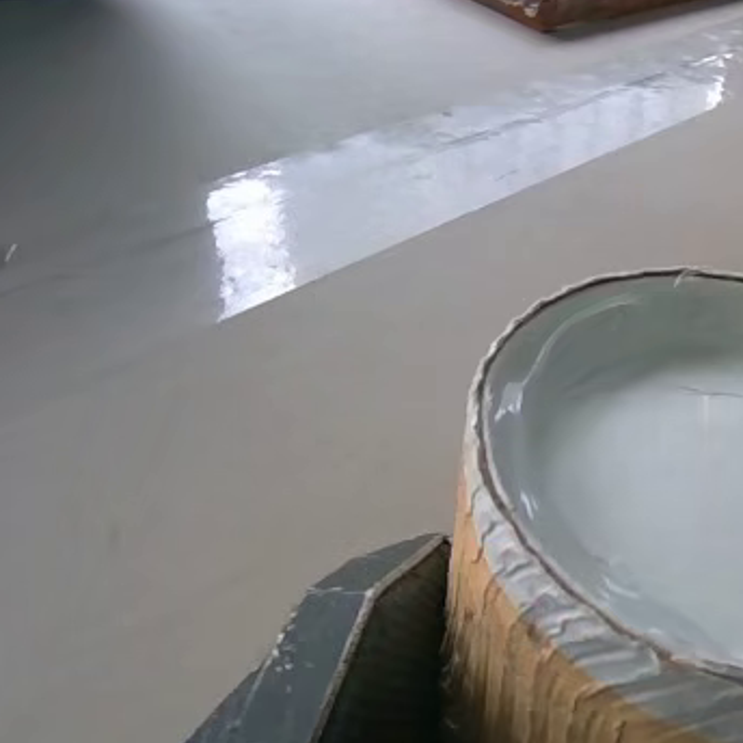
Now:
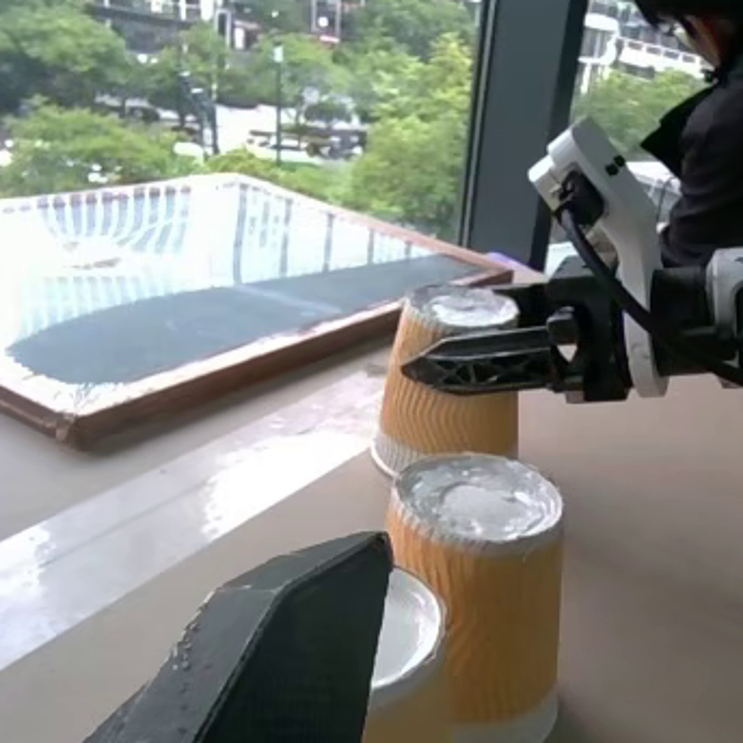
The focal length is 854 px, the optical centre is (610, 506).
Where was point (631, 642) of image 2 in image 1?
out of view
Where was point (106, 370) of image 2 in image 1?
out of view
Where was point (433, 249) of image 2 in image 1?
out of view
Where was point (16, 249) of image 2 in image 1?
out of view
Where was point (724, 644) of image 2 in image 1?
out of view
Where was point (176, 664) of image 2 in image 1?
on the gripper
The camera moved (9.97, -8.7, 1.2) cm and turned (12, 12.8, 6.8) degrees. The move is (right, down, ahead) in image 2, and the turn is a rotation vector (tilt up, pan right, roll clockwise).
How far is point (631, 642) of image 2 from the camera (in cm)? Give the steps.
In image 1: out of view, so can't triangulate
Depth by eye ≈ 34.0 cm
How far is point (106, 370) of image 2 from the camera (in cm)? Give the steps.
In image 1: out of view, so can't triangulate
Depth by eye ≈ 41.9 cm
